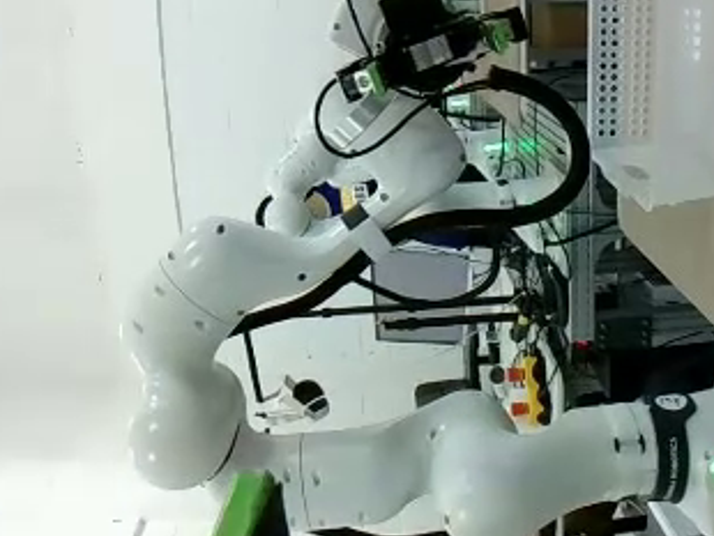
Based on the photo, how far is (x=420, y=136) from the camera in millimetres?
798

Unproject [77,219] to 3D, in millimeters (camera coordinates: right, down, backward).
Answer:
(-1716, -288, -4910)

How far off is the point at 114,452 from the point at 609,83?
4.146 m

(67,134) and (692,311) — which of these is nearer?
(692,311)

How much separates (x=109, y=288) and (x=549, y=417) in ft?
11.941

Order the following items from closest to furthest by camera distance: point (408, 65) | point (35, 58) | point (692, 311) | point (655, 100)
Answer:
point (408, 65), point (655, 100), point (692, 311), point (35, 58)

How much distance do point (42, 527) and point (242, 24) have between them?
2.908 meters

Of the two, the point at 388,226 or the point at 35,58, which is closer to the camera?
the point at 388,226

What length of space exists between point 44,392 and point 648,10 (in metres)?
4.988

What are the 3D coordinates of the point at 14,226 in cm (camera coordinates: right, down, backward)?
(-213.8, -24.9, -491.0)

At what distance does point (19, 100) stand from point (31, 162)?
14.93 inches

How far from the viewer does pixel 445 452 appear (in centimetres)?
87.3

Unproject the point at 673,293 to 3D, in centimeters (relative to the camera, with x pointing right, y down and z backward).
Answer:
(83.9, 6.9, -210.5)

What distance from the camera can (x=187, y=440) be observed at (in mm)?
850

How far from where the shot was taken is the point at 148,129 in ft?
15.625

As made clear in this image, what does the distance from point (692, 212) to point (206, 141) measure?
14.071ft

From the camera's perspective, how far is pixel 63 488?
4.104m

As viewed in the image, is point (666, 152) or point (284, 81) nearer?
point (666, 152)

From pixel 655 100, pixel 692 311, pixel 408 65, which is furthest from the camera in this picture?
pixel 692 311

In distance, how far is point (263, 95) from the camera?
15.572ft

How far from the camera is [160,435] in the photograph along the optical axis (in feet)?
2.779

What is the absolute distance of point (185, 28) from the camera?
4.599 m

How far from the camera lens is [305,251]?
0.891 m
